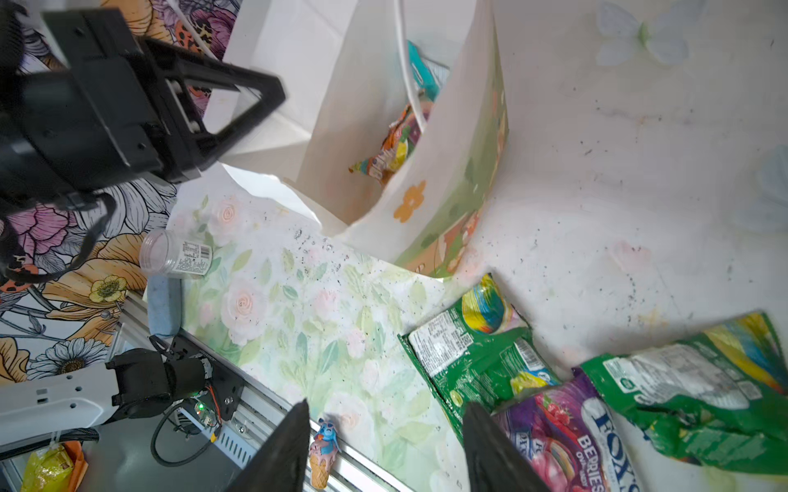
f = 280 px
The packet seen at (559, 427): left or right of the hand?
right
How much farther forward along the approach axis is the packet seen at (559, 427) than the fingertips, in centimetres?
11
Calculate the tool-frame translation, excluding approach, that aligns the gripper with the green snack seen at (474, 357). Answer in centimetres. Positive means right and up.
10, -14
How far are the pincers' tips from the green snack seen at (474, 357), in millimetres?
240
